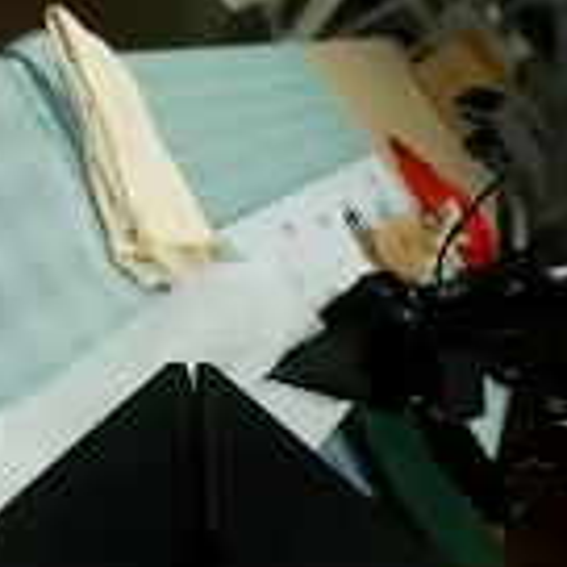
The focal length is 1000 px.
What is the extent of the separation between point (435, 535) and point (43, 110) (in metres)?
0.638

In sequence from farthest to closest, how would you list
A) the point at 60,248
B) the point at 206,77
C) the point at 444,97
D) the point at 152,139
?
the point at 444,97 → the point at 206,77 → the point at 152,139 → the point at 60,248

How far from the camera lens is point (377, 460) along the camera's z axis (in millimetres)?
1143

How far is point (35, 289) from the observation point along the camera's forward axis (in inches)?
34.45

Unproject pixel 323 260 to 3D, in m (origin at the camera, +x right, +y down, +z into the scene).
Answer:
(0.060, -0.035, 1.536)

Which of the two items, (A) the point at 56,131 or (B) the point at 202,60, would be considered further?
(B) the point at 202,60

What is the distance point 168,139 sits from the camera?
1291 millimetres

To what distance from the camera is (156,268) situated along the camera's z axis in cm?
104.6

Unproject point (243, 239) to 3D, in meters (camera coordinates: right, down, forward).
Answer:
(-0.052, -0.058, 1.327)

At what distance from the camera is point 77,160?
1.045 meters

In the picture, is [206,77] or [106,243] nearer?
[106,243]

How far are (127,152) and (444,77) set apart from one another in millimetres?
2561

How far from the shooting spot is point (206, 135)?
4.616ft

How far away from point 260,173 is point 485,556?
0.628 metres

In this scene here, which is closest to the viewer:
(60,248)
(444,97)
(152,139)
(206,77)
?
(60,248)

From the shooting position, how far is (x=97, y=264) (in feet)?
3.214

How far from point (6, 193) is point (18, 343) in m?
0.166

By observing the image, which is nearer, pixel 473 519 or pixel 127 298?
pixel 127 298

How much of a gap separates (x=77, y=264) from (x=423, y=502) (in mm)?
496

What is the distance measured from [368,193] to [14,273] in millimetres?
1172

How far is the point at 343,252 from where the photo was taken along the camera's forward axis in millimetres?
1633

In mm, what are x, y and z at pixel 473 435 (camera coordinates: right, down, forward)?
(239, 192, 1298)

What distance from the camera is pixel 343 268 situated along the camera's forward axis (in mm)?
1588
